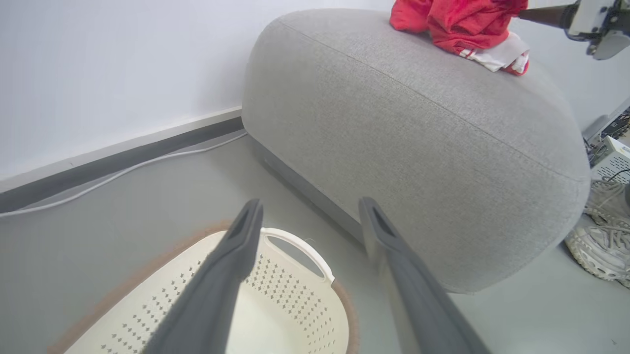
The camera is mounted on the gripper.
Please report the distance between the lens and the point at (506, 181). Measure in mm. 265 mm from the camera.
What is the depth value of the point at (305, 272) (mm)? Its depth is about 311 mm.
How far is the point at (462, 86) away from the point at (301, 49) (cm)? Close to 23.6 cm.
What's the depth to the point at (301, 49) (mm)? Roughly 367 mm.
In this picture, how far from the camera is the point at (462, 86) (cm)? I'd estimate 30.3 cm.
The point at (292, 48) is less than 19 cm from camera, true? no
